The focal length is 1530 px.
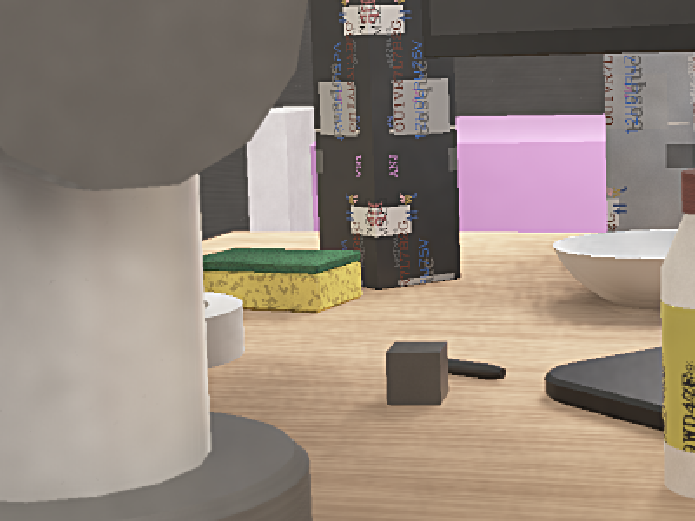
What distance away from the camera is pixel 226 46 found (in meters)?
0.39

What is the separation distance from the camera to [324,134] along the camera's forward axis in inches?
38.30

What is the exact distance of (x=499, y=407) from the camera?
621 mm

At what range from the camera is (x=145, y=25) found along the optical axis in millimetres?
373

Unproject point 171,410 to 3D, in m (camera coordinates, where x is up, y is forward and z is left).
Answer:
(-0.039, 0.408, 0.046)

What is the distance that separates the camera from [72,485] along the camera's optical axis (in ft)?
1.30

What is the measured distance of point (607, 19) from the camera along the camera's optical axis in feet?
2.27

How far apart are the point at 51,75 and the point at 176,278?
0.233 feet

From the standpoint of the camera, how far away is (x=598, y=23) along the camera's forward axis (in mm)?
697

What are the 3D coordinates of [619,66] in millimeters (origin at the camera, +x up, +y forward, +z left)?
(123, 960, -173)

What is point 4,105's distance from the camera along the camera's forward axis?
1.169 feet

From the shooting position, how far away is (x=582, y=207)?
5.449 ft

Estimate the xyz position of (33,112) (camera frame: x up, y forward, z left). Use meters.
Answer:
(0.035, 0.360, 0.073)
